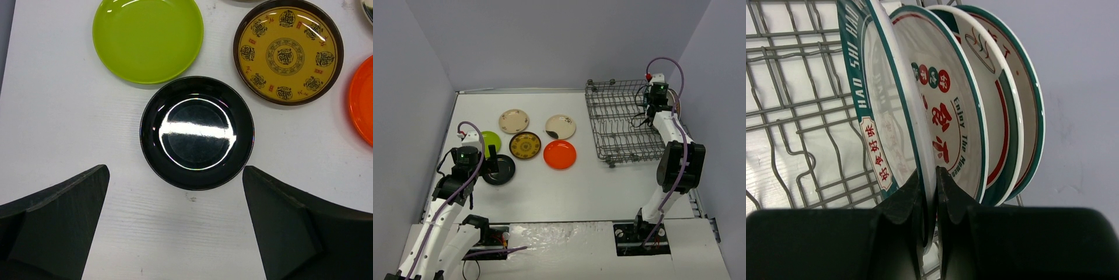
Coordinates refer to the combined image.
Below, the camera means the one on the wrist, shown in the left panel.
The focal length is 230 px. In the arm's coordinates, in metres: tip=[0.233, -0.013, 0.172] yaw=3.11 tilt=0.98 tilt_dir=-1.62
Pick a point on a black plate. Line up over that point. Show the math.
Black plate: pixel (197, 133)
Spot straight below the gripper: (177, 168)
Offset right in the picture ≈ 0.027 m
Offset up in the picture ≈ 0.048 m
Picture right, in the arm's axes = (cos(yaw), sin(yaw)) = (cos(3.11), sin(3.11)) = (-1.000, 0.032)
Picture up, in the arm's axes = (-sin(yaw), cos(yaw)) = (-0.032, -1.000)
Move = offset right × picture right + offset up × picture up = 0.027 × (-1.000, 0.032) + 0.048 × (-0.032, -1.000) = (-0.029, -0.047) m
New position = tip + move = (0.233, -0.013) + (-0.029, -0.047) = (0.204, -0.060) m
Length of the move = √((-0.029)² + (-0.047)²) = 0.055 m
Lined up before moving (within 0.02 m)? 0.055 ≥ 0.02, so no
